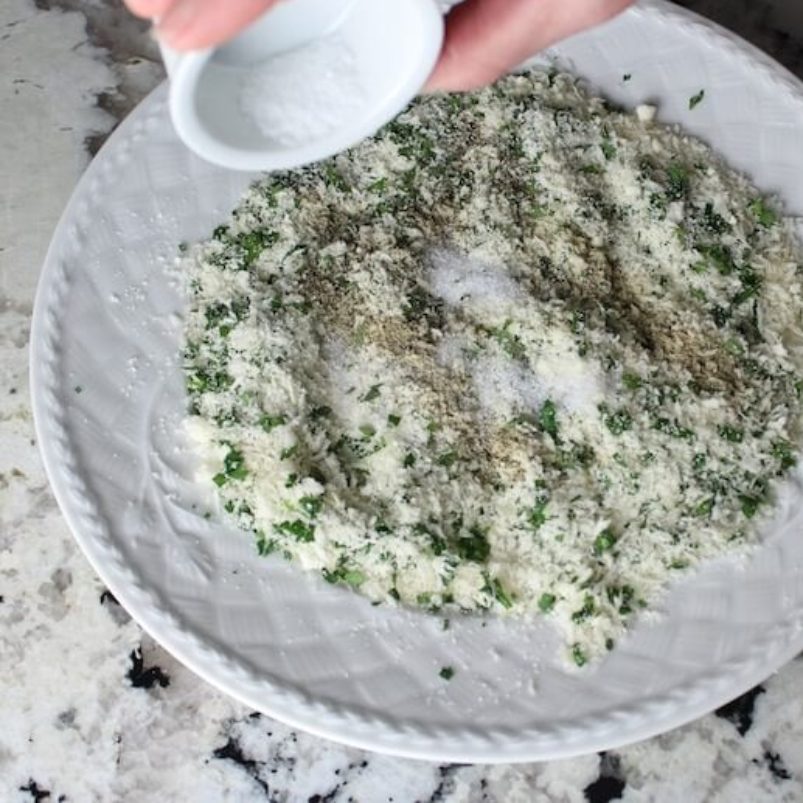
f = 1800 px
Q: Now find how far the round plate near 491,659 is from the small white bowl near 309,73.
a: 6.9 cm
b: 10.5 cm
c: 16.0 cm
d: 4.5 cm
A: c
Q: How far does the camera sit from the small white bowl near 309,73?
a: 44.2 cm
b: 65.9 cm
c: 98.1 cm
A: a
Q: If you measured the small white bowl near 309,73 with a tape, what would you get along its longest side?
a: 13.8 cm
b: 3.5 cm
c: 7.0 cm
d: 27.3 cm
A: c
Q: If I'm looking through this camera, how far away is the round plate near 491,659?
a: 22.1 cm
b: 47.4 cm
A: b
